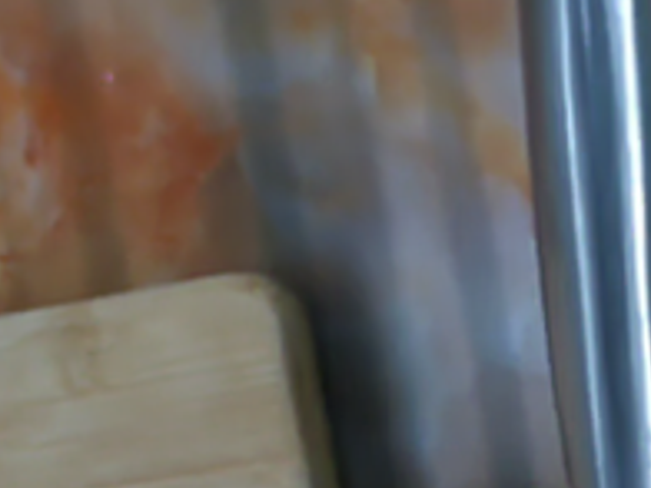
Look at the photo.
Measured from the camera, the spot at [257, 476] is 31.3 centimeters away.
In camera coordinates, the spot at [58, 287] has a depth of 34.6 centimeters.
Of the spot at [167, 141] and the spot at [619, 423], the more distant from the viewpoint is the spot at [167, 141].
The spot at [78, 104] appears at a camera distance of 34.8 centimeters.
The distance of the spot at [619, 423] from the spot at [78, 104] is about 17.1 centimeters.
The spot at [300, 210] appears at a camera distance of 33.3 centimeters.
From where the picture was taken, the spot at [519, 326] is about 31.9 centimeters away.
